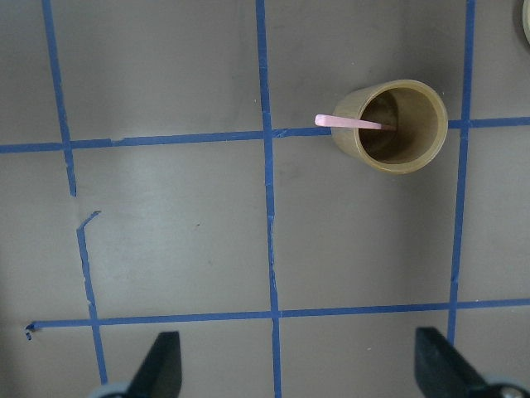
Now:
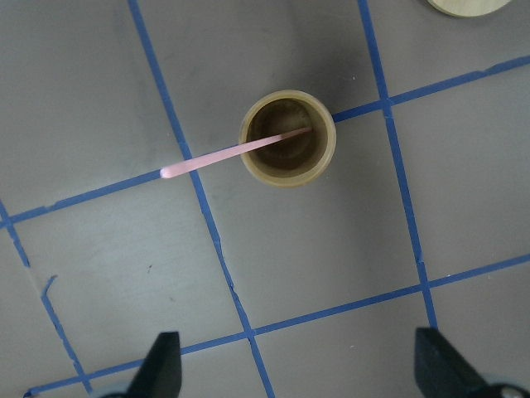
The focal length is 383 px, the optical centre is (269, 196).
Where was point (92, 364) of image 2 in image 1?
[108, 310]
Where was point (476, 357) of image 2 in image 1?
hidden
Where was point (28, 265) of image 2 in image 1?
[74, 194]
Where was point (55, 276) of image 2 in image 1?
[99, 212]
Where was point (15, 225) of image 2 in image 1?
[74, 150]
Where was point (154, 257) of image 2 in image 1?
[204, 217]
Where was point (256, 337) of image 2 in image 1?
[280, 319]
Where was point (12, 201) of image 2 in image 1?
[79, 126]
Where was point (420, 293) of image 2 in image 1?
[446, 311]
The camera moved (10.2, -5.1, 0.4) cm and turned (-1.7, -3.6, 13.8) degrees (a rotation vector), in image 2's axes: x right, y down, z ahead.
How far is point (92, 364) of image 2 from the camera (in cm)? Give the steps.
Same point in image 1: (108, 310)
Lens distortion: small
Corrected for the turn = (108, 310) rotated by (1.7, 3.6, -13.8) degrees = (166, 327)
Parallax in x = 166 - 92 = 74 px
Pixels from centre = 166 - 269 = -103 px
Depth = (focal length × move right - pixels from centre × move ahead) / parallax = (383 × 10.2 - (-103) × 0.4) / 74 = (3906.6 - (-41.2)) / 74 = 3947.8 / 74 = 53.3 cm
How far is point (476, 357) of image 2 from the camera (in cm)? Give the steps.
Same point in image 1: hidden, so can't triangulate
Estimated depth ≈ 52.5 cm
